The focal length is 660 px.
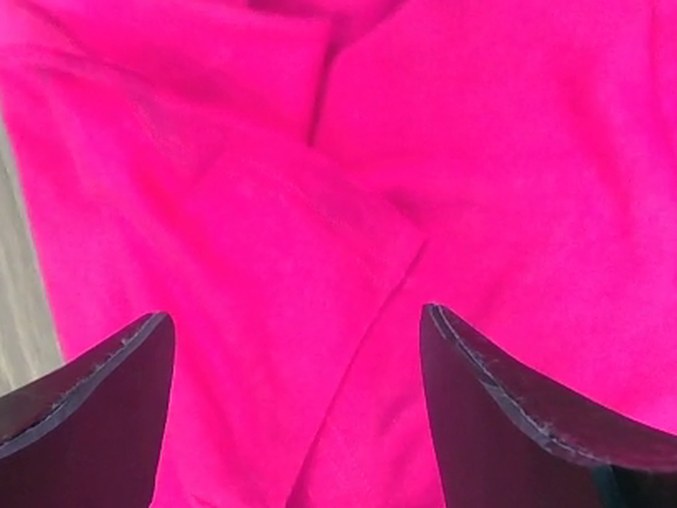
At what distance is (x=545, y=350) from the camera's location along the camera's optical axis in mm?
214

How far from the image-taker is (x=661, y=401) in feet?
0.68

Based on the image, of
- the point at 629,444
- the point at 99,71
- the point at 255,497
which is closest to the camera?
the point at 629,444

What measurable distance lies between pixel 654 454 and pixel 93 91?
0.608 ft

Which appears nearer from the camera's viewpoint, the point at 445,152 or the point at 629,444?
the point at 629,444

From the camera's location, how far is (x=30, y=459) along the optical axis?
0.07m

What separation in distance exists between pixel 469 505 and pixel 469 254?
12.0cm

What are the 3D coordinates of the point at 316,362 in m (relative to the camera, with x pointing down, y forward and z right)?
(0.037, 0.224, -0.008)

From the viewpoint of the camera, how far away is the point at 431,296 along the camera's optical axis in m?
0.22

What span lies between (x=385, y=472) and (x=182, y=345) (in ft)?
0.27

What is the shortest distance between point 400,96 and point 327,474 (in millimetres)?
132

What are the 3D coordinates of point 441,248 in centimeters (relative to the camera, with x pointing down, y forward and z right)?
(-0.2, 21.6, 3.4)

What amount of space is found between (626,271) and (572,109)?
5.3 cm

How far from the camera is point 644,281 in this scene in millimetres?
204

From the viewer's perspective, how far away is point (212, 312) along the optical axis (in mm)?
226

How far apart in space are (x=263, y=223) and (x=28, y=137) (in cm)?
9.8

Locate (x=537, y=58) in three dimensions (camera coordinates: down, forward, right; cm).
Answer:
(-6.0, 20.1, 6.1)

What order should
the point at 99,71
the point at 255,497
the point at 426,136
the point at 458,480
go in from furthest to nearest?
the point at 255,497 > the point at 426,136 > the point at 99,71 > the point at 458,480

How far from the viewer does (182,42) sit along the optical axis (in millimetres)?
202

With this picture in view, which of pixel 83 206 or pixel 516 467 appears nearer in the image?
pixel 516 467

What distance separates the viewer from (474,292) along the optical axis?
0.22m

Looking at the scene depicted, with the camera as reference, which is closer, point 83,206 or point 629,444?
point 629,444

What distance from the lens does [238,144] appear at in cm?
21.1
